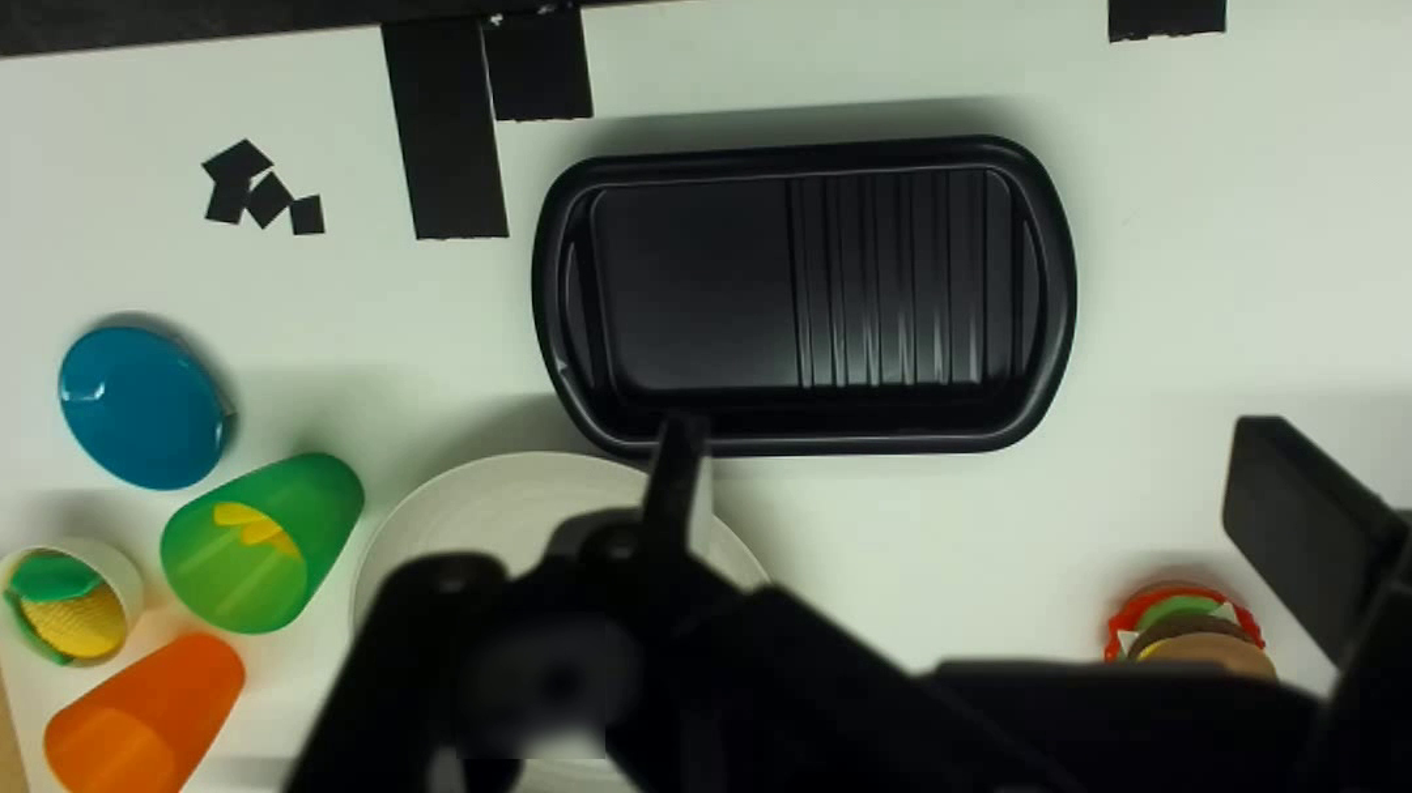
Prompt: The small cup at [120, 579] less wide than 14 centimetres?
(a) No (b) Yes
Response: b

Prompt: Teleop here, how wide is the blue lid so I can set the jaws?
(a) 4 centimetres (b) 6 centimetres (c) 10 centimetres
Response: c

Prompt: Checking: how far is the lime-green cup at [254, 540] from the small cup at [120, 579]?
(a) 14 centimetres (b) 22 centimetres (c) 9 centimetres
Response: a

